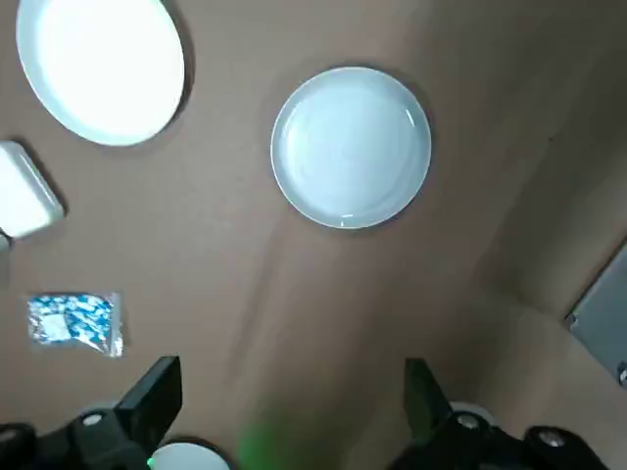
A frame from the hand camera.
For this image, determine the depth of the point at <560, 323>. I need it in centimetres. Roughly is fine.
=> roughly 53 cm
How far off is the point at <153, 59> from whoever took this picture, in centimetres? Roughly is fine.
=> roughly 42 cm
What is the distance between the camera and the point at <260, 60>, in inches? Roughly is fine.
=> roughly 17 in
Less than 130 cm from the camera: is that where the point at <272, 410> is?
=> yes
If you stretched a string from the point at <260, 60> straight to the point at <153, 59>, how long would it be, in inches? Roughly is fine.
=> roughly 5 in
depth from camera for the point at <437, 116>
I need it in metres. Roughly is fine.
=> roughly 0.44 m
